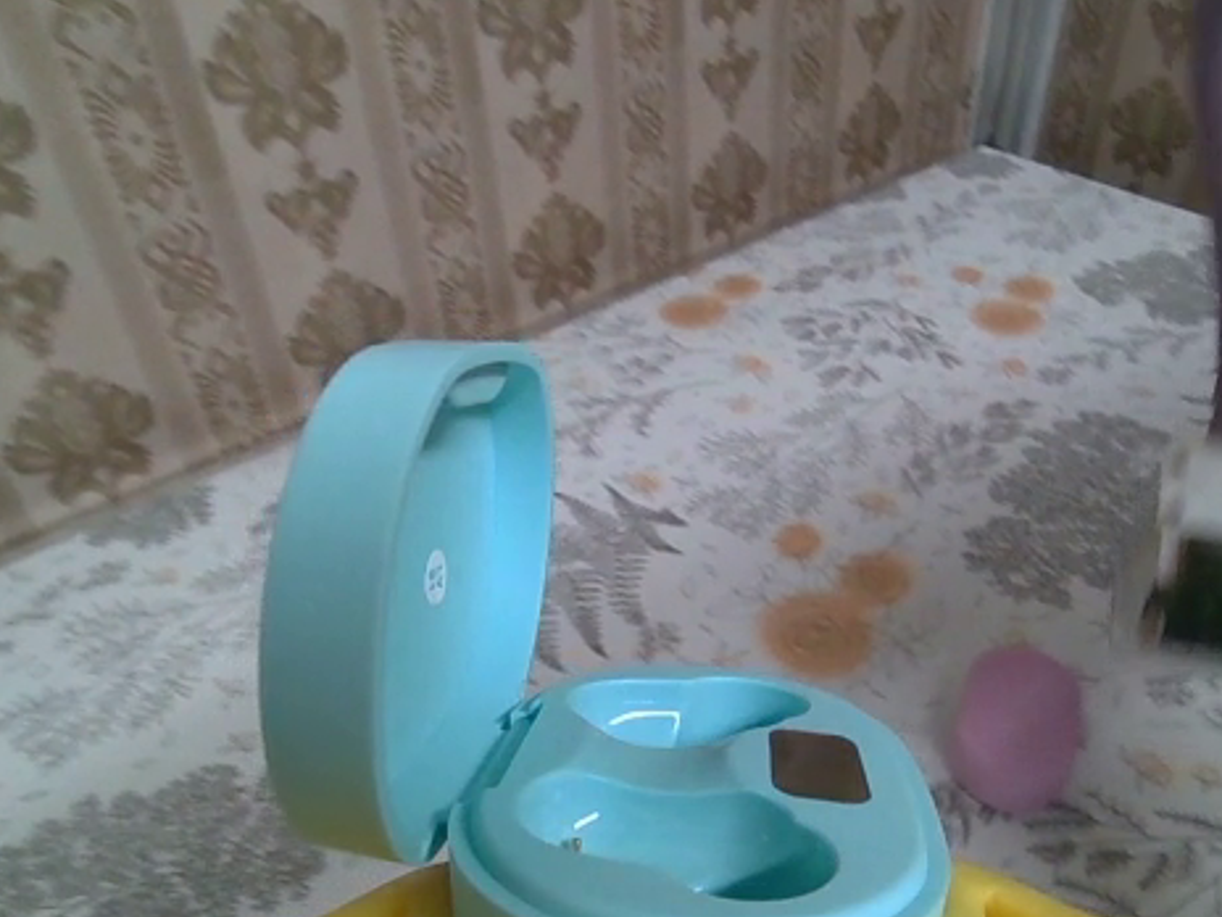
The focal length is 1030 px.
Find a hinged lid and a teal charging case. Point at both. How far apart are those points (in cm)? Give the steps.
Hinged lid: pixel (446, 617), depth ≈ 9.7 cm
Teal charging case: pixel (699, 860), depth ≈ 8.4 cm
Difference across the image ≈ 3.0 cm
Depth difference = 9.7 - 8.4 = 1.3 cm
Total distance = sqrt(difference across the image^2 + depth difference^2) = sqrt(3.0^2 + 1.3^2) = 3.3 cm
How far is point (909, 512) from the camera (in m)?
0.466
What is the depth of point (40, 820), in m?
0.354
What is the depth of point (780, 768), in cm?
9.0
